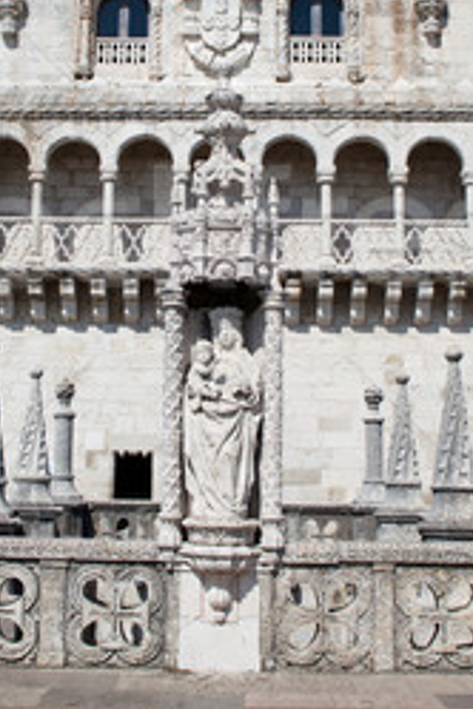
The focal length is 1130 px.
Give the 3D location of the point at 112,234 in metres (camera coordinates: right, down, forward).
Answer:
(-2.81, -2.72, 25.30)

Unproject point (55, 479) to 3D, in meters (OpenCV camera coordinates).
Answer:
(-2.77, 1.88, 17.48)

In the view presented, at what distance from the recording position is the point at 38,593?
1000 cm

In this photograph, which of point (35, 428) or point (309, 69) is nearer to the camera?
point (35, 428)

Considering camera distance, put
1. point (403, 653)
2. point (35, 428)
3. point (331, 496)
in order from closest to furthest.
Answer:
point (403, 653) → point (35, 428) → point (331, 496)

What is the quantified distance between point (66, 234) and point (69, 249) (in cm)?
35

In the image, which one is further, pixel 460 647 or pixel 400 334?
pixel 400 334

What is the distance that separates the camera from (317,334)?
2543 centimetres

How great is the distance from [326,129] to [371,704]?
18.5 m

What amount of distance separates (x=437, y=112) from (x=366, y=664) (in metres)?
17.9

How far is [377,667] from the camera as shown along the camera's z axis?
992cm

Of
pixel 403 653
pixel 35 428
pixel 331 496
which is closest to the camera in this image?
pixel 403 653

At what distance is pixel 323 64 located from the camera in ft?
85.4

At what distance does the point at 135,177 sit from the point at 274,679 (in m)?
18.6

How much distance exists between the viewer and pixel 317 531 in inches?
657

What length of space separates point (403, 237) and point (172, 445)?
627 inches

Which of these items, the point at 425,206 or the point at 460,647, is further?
the point at 425,206

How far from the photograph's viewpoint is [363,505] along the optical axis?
1662 centimetres

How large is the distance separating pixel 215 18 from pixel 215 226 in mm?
16330

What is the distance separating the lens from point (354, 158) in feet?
87.6

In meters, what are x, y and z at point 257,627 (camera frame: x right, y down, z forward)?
(0.18, 2.29, 9.84)

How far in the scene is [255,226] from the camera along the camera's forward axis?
1064 centimetres

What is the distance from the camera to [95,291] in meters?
25.0
